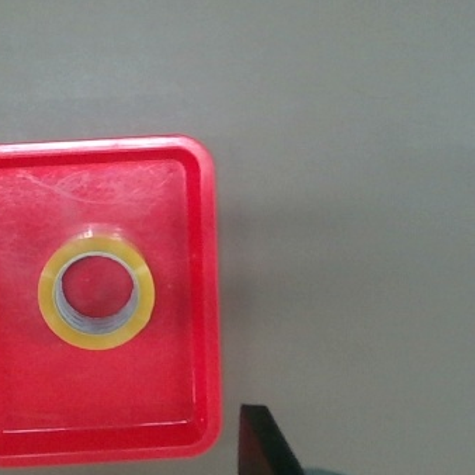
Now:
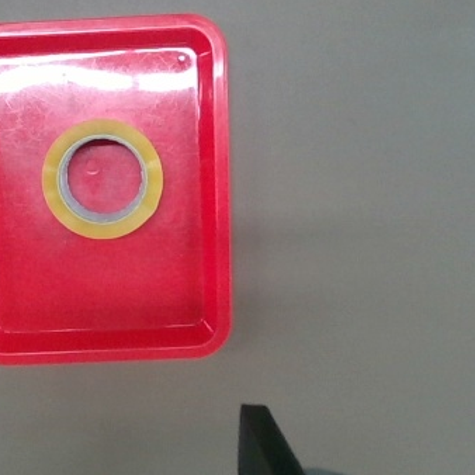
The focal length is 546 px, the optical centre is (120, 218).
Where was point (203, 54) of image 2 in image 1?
[190, 169]
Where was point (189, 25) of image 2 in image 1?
[177, 145]
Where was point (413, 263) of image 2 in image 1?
[395, 361]
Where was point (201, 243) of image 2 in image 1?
[192, 345]
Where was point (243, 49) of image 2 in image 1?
[229, 163]
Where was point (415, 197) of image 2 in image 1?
[394, 299]
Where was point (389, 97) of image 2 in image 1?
[368, 206]
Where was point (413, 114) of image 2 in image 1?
[391, 221]
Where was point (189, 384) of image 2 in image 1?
out of view
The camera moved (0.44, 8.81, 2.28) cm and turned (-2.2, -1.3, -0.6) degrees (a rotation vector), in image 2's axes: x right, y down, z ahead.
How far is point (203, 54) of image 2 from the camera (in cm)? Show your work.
In image 1: (190, 169)
Lens distortion: small
Corrected for the turn = (190, 169) rotated by (2.2, 1.3, 0.6) degrees = (204, 148)
Shift in y = 148 − 54 = 94 px
Pixels from centre = 148 − 218 = -70 px
Depth = (focal length × move down − pixels from centre × move ahead) / shift = (546 × 8.81 − (-70) × 2.28) / 94 = (4810.26 − (-159.6)) / 94 = 4969.86 / 94 = 52.9 cm
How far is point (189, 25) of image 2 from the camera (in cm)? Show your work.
In image 1: (177, 145)
Lens distortion: small
Corrected for the turn = (177, 145) rotated by (2.2, 1.3, 0.6) degrees = (191, 124)
Shift in y = 124 − 25 = 99 px
Pixels from centre = 124 − 218 = -94 px
Depth = (focal length × move down − pixels from centre × move ahead) / shift = (546 × 8.81 − (-94) × 2.28) / 99 = (4810.26 − (-214.32)) / 99 = 5024.58 / 99 = 50.8 cm
